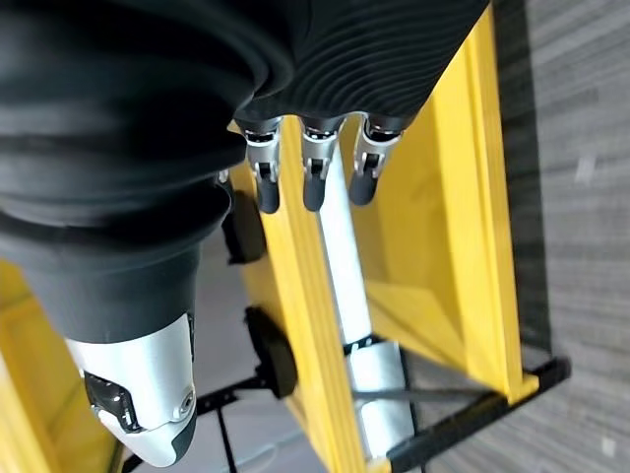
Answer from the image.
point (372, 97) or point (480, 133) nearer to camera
point (372, 97)
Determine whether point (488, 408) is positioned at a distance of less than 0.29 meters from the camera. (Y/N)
N
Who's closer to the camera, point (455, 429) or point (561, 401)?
point (455, 429)
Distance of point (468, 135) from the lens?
0.494 meters
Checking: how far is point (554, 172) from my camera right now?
0.546 meters
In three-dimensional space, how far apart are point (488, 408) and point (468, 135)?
0.460 meters
